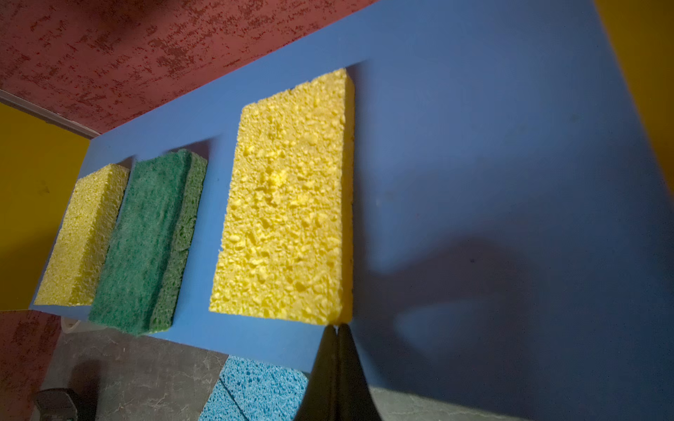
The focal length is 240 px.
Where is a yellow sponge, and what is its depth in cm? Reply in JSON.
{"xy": [284, 271], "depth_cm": 10.7}
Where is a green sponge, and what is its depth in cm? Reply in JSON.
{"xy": [141, 275], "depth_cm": 15.2}
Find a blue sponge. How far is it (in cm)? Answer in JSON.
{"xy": [258, 391], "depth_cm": 25.9}
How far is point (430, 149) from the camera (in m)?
0.11
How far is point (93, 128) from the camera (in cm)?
58.5
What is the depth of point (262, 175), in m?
0.13
